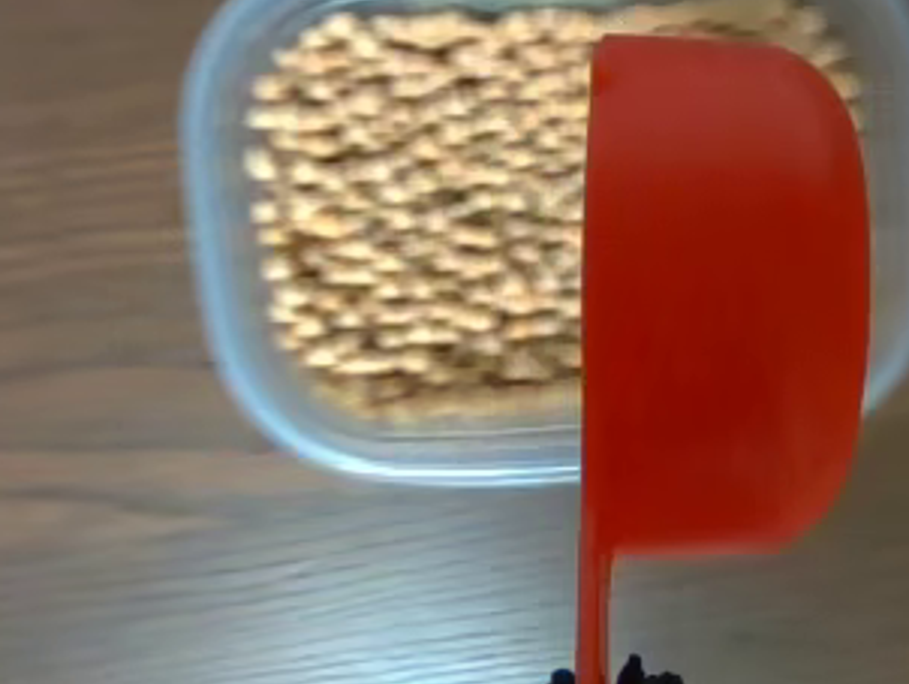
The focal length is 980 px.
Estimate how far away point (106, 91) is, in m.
0.271
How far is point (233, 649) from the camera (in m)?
0.300
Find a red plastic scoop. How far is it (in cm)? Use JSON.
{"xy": [723, 281], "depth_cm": 8.8}
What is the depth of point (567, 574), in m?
0.297
